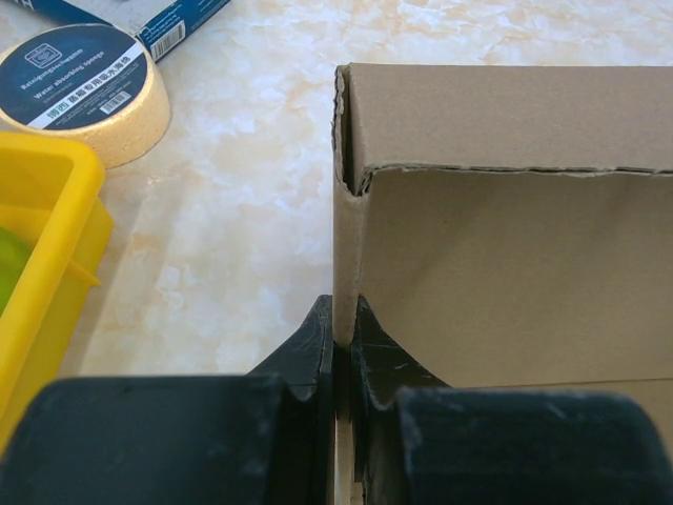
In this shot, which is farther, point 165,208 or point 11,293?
point 165,208

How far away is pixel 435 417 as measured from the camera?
32 millimetres

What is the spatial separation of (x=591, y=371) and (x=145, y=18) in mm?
380

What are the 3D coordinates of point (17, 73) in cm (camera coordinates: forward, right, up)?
(26.5, -21.1, 11.7)

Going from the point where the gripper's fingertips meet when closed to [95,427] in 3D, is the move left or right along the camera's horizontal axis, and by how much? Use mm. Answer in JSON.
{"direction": "left", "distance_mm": 20}

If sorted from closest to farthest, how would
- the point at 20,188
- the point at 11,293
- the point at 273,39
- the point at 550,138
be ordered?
the point at 550,138
the point at 11,293
the point at 20,188
the point at 273,39

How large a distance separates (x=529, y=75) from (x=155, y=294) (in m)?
0.228

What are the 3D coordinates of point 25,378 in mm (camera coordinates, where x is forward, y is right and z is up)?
(192, -150, -59)

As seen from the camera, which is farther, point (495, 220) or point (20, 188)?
point (20, 188)

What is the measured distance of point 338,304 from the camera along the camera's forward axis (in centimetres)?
10.3

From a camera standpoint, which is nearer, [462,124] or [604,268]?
[462,124]

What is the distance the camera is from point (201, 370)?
0.766 ft

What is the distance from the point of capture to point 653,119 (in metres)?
0.123

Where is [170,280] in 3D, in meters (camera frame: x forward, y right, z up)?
(0.254, -0.106, -0.017)

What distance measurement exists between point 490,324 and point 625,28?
1.229ft

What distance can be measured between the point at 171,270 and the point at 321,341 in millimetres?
188

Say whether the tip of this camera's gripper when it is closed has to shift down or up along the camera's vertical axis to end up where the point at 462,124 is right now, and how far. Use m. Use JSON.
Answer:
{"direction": "up", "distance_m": 0.056}

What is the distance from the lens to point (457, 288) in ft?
0.607

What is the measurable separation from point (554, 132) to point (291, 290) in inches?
7.01

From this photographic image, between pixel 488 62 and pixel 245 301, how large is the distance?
0.956 feet

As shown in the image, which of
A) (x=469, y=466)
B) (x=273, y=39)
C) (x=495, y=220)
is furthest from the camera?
(x=273, y=39)

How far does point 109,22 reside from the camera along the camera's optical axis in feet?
0.977

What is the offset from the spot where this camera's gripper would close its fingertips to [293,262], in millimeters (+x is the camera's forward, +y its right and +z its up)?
(116, -32, 13)

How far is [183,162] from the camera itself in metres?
0.292

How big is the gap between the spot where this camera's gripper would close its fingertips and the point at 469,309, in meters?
0.072

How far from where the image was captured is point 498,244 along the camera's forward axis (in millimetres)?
176

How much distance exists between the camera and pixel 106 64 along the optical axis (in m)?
0.274
